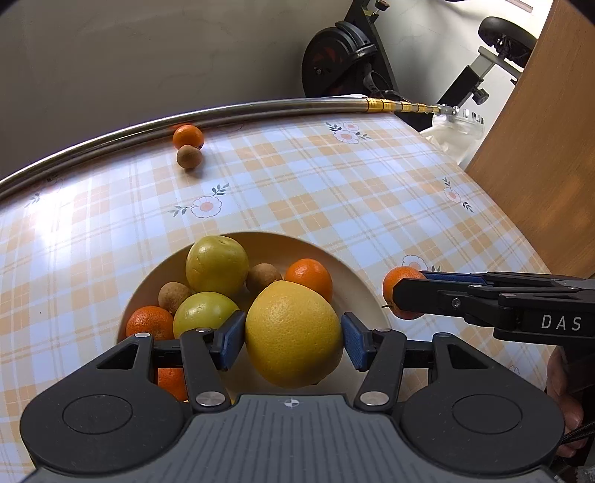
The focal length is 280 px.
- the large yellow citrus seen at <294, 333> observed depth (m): 0.126
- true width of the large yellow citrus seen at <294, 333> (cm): 5.0
